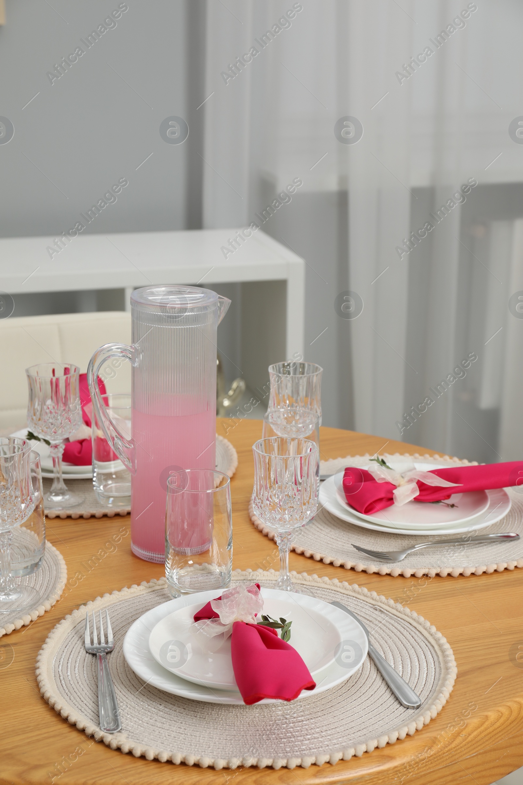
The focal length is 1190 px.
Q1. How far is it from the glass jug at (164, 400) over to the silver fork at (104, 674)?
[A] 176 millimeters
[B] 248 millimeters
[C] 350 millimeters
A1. C

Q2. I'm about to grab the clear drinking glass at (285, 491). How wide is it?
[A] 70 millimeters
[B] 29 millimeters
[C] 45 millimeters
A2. A

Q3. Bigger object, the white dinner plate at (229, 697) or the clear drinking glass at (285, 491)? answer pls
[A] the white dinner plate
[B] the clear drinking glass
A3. A

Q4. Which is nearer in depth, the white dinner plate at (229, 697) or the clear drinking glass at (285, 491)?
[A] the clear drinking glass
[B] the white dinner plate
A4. B

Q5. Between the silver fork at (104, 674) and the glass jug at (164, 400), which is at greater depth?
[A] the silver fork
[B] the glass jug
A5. B

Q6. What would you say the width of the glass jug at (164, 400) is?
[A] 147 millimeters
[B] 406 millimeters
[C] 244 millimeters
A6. A

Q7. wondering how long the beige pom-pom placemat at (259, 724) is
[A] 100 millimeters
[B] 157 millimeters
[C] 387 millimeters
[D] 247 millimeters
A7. C

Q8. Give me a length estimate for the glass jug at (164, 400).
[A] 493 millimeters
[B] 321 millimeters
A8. B

